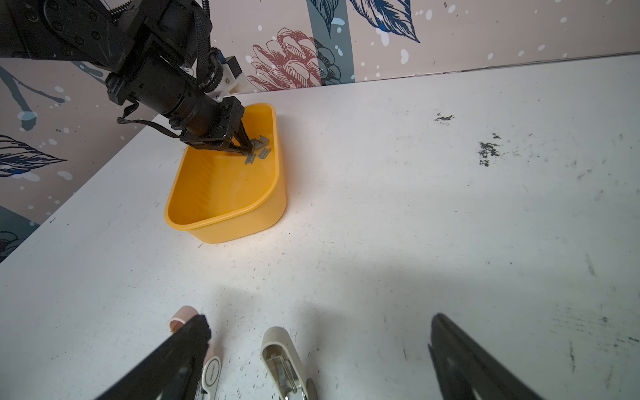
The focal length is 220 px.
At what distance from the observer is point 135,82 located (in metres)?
0.245

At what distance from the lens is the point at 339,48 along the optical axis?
0.521m

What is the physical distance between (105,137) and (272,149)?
551mm

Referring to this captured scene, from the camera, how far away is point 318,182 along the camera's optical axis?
358 millimetres

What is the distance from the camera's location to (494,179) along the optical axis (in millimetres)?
289

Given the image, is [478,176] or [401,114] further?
[401,114]

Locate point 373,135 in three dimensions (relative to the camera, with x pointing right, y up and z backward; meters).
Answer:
(0.096, 0.100, -0.394)

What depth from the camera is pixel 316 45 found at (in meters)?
0.528

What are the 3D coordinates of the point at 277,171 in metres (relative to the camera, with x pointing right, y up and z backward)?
(-0.055, 0.031, -0.296)

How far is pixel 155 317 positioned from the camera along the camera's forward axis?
0.285 metres

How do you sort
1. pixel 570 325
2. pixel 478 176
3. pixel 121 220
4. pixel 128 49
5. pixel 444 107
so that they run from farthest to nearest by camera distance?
pixel 121 220, pixel 444 107, pixel 478 176, pixel 128 49, pixel 570 325

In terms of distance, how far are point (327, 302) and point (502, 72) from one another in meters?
0.490

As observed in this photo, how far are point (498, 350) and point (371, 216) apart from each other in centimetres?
16.9

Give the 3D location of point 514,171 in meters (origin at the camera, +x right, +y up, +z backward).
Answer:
(0.252, 0.031, -0.289)

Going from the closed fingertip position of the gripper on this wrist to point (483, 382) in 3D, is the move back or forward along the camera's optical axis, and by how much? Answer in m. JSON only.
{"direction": "back", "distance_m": 0.030}

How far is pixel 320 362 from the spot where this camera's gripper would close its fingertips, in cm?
15.8

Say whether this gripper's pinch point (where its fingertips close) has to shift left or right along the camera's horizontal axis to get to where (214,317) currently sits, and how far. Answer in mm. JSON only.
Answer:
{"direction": "left", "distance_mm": 123}

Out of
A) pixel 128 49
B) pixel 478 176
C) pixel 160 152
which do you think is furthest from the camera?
pixel 160 152

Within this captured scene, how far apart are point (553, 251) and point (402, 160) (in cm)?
19.1

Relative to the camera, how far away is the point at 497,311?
0.208 m

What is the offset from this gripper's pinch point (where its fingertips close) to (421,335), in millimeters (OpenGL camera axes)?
(97, -72, -116)

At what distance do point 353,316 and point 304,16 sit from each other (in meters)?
0.557

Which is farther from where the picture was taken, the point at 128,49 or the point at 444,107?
the point at 444,107

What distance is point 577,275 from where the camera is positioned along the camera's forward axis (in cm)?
21.0

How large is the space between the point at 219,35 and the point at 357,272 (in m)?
0.639

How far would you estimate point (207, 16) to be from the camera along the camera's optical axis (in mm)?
275

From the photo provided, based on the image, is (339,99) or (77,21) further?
(339,99)
